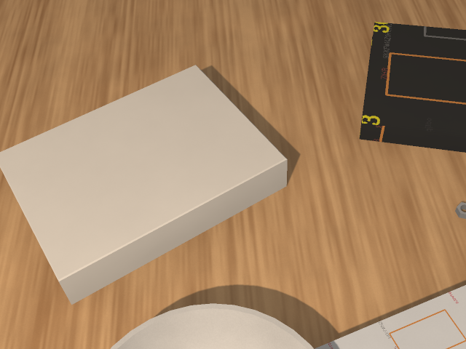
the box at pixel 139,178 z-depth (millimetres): 394
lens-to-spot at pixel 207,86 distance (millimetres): 449
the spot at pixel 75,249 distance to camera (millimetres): 360
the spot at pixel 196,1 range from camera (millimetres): 577
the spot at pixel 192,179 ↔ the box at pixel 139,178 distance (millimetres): 36
